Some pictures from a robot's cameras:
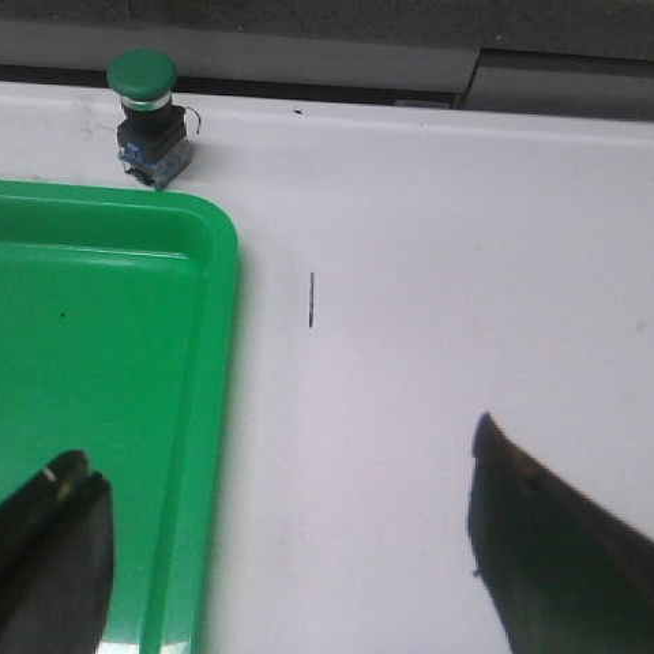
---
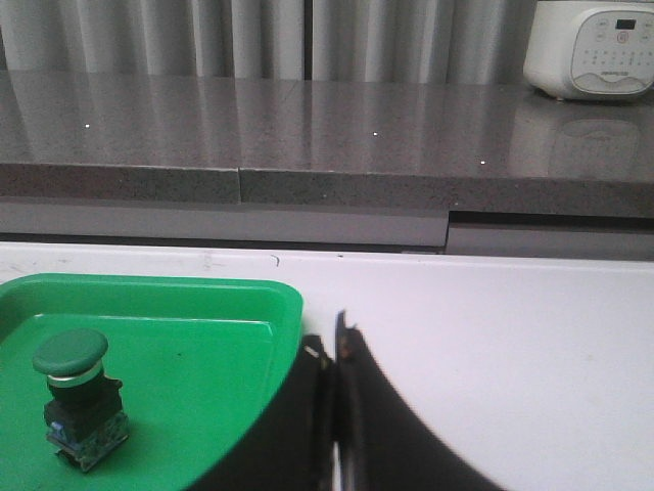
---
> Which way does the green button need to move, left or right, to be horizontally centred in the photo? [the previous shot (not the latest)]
Right.
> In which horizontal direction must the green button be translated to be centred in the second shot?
Right.
